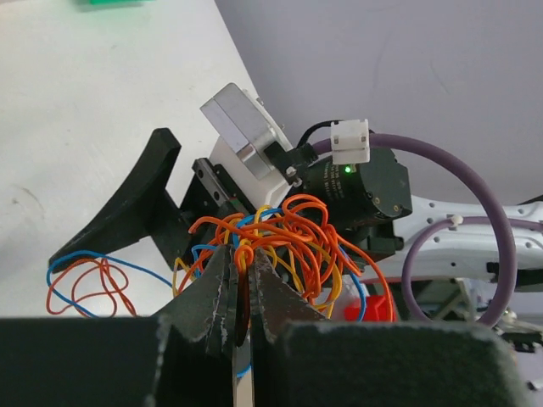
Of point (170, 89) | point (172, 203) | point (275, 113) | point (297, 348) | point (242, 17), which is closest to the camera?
point (297, 348)

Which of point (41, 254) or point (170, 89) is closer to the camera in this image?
point (41, 254)

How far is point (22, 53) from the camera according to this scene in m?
0.358

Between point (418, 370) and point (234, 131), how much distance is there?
16.6cm

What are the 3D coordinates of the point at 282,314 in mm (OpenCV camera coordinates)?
(2, 24, 79)

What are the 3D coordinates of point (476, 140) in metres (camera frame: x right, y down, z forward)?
(0.383, -0.118, 0.712)

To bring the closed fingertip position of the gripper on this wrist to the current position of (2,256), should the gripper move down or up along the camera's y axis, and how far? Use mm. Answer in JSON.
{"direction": "down", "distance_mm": 28}

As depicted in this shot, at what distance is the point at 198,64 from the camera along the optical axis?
0.585 meters

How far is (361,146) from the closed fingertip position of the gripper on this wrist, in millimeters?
115

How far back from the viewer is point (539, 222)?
0.332 metres

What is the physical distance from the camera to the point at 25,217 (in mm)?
334

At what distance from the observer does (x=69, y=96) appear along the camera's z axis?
1.289 feet

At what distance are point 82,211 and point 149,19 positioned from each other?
0.302 metres

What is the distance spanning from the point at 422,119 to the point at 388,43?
158mm

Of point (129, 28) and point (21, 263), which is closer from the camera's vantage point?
point (21, 263)

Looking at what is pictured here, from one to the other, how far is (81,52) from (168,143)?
11.04 inches

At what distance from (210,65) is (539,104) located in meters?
0.562

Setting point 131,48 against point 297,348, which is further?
point 131,48

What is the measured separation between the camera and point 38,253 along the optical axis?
33.8 centimetres

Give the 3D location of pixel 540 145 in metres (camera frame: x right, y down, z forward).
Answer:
(0.483, -0.104, 0.687)

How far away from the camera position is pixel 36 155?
353 millimetres

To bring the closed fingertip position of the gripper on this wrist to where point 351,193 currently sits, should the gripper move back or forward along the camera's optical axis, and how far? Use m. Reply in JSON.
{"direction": "forward", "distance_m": 0.095}

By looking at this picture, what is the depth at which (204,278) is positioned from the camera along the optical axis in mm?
101

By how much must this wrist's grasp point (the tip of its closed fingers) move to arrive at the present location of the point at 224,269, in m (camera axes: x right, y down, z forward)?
(-0.003, -0.001, -0.040)

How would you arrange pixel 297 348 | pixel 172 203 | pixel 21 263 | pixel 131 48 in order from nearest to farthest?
pixel 297 348 → pixel 172 203 → pixel 21 263 → pixel 131 48

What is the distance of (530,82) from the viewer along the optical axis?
637 mm

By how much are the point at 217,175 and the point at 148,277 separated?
0.254 m
